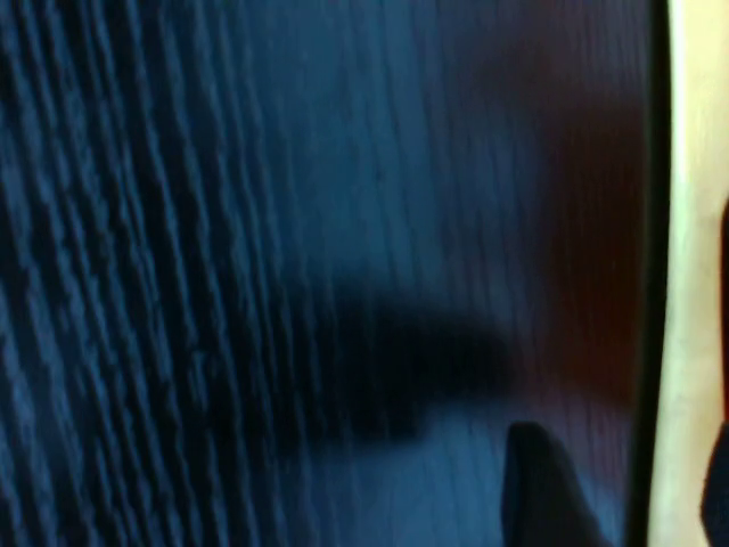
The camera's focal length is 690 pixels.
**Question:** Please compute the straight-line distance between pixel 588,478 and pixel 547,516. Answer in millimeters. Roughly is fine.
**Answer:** 74

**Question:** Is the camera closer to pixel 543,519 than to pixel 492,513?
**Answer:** Yep.

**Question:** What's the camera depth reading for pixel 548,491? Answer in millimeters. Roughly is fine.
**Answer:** 91

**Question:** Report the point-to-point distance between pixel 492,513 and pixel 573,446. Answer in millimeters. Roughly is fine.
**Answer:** 25

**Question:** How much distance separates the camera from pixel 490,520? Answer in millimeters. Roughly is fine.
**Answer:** 139

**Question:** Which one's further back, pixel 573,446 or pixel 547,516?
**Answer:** pixel 573,446

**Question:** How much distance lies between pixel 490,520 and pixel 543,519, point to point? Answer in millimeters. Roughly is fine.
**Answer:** 56

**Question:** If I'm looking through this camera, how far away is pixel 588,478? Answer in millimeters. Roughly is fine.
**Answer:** 153

